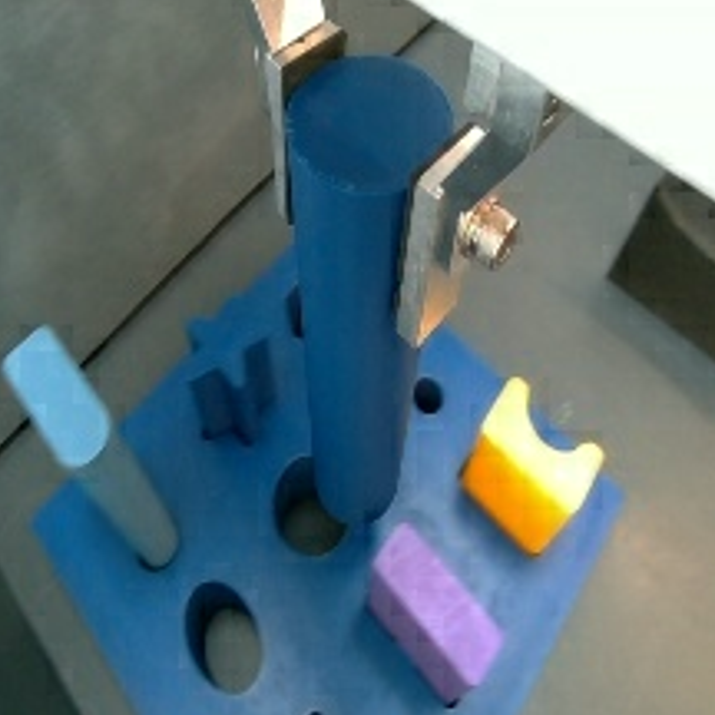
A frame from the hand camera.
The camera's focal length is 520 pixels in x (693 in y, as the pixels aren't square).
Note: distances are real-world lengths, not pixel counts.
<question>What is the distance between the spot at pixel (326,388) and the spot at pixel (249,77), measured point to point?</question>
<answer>12.3 inches</answer>
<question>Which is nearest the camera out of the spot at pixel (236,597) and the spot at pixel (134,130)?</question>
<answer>the spot at pixel (236,597)</answer>
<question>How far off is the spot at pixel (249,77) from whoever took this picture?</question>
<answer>16.4 inches</answer>
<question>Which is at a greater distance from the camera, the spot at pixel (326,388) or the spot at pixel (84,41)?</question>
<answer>the spot at pixel (84,41)</answer>
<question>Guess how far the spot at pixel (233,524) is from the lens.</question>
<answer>10.7 inches</answer>
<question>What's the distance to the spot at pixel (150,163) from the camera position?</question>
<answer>14.8 inches</answer>
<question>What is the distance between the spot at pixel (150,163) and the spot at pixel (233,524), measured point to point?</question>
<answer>8.7 inches</answer>
